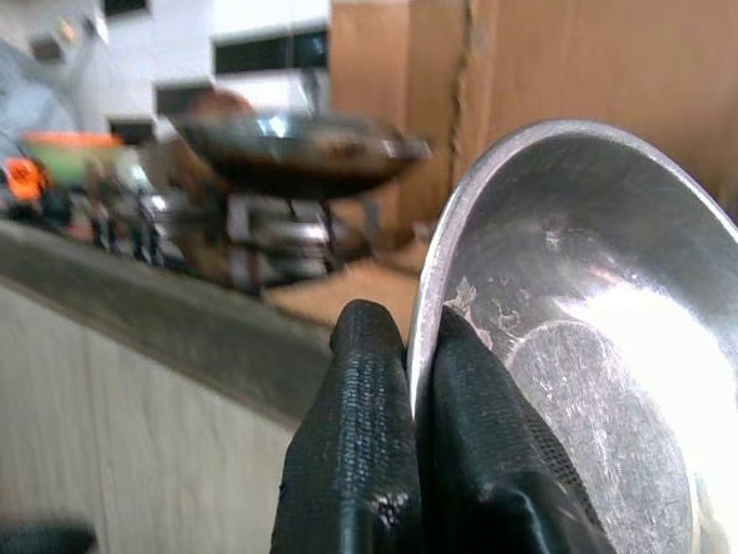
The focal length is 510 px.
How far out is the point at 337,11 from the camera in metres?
0.90

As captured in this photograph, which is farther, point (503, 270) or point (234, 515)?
point (234, 515)

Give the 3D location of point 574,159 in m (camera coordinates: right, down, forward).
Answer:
(0.055, -0.032, 0.138)

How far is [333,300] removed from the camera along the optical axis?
18.56 inches

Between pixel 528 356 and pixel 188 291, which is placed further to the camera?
pixel 188 291

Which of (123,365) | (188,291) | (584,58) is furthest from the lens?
(584,58)

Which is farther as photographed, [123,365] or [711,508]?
[123,365]

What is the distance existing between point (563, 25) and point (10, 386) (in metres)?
1.07

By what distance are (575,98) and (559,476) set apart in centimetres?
80.2

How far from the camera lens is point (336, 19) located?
2.951 ft

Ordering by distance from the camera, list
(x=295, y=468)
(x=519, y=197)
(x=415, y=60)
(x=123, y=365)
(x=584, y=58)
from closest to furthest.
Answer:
(x=295, y=468), (x=519, y=197), (x=123, y=365), (x=584, y=58), (x=415, y=60)

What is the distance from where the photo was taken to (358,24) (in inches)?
35.23

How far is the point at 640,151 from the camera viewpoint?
138 millimetres

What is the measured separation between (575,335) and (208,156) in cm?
56.8

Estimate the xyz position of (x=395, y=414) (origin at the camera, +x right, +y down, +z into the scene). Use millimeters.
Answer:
(3, 17, 62)

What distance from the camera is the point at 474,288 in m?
0.14

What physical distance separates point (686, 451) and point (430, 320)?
12.9cm

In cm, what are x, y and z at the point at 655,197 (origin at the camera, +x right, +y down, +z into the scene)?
(8.3, -2.3, 14.8)

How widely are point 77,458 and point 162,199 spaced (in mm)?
451

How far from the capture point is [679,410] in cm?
16.4

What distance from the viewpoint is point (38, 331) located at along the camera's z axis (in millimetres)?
750

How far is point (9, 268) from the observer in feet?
2.54

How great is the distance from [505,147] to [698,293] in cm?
10.4
